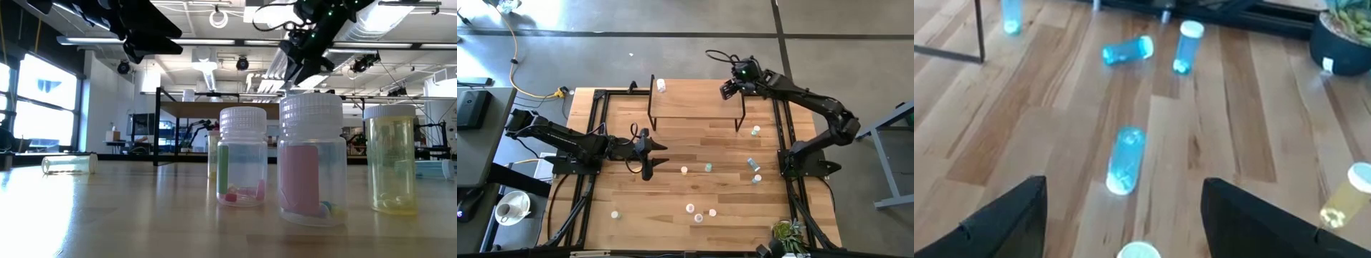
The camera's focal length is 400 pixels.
Comparing how far point (1107,39) and point (1279,124) are from the camera, the nearer is point (1279,124).
Comparing how far point (1250,210) and point (1124,198) are from the camera, the nearer is point (1250,210).
Comparing how far point (1249,180) and point (936,159) are from the camera, the nearer is point (936,159).
The distance between the lens and point (1313,206) is 38.2 cm.
Measured point to point, point (1124,198) and point (1250,210) are 26.7 cm apart.
